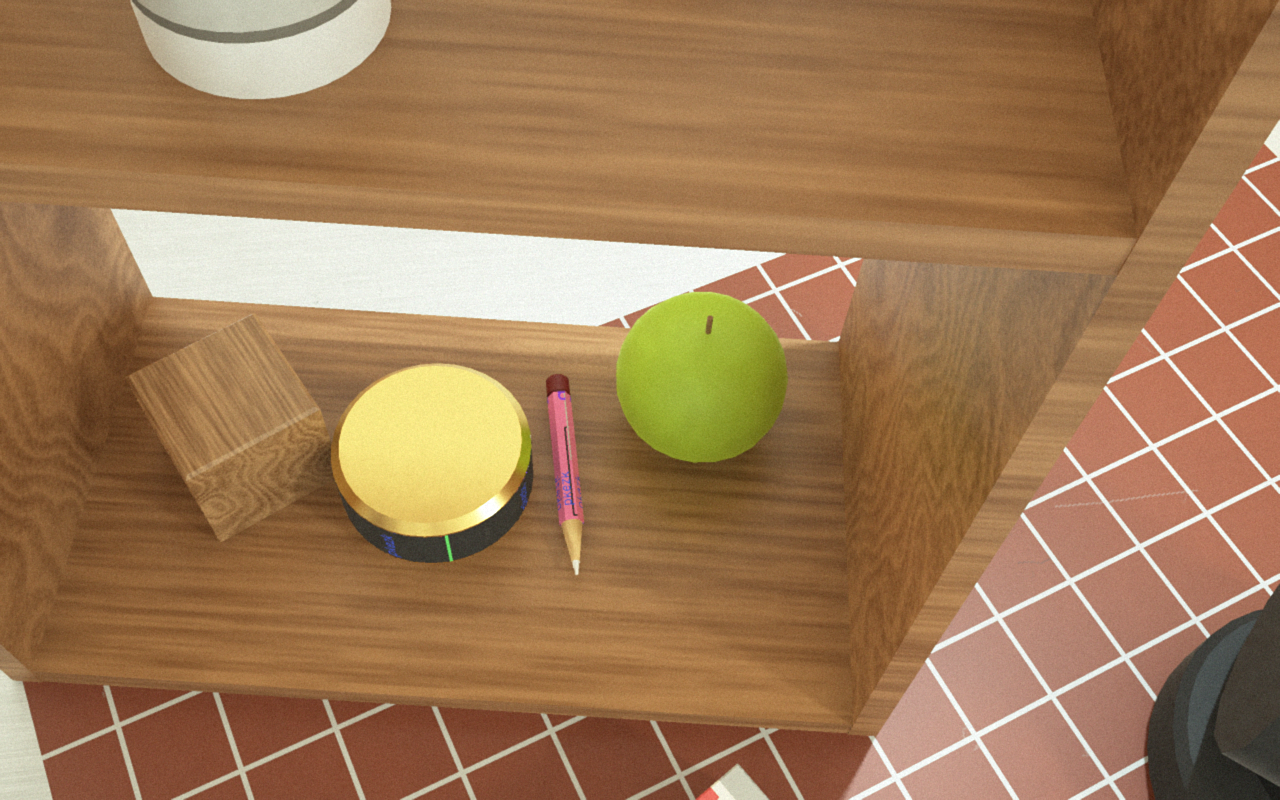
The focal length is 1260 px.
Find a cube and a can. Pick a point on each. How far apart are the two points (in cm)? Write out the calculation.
Cube: pixel (236, 425), depth ≈ 50.7 cm
Can: pixel (433, 463), depth ≈ 52.9 cm
Gap in the image plane ≈ 7.8 cm
Depth gap = 52.9 - 50.7 = 2.2 cm
Straight-line distance = √(gap in the image plane² + depth gap²) = √(7.8² + 2.2²) = 8.1 cm
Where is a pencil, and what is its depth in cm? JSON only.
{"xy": [565, 464], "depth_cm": 55.9}
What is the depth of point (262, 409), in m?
0.512
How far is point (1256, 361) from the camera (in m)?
0.631
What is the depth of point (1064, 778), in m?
0.516
